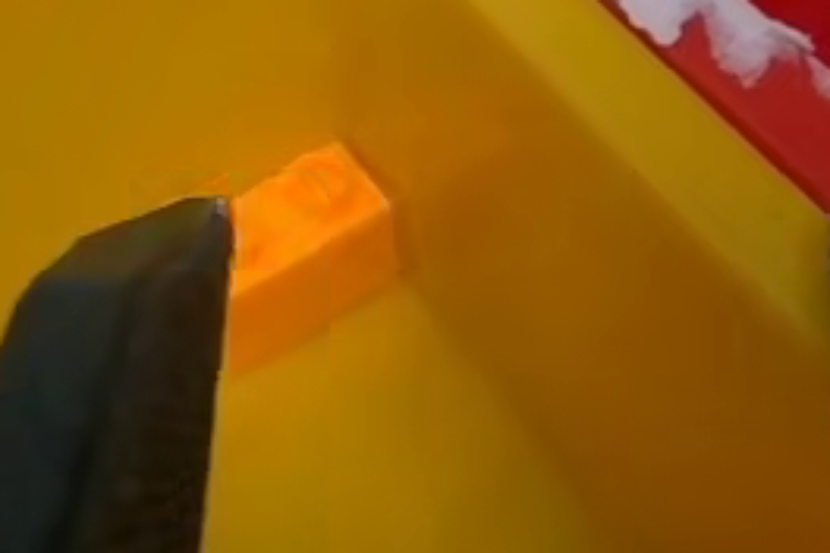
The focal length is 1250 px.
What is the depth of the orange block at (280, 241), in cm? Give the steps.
Physical size ≈ 2.4 cm
Opposite edges: (246, 189), (334, 323)
Apparent size = sqrt((334 - 246)^2 + (323 - 189)^2) = 160 px
Distance from the camera = focal length * physical size / apparent size = 1250 * 2.4 / 160 = 18.8 cm
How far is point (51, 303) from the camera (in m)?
0.078
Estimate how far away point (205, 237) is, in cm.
9.5
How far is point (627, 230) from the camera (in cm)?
12.2
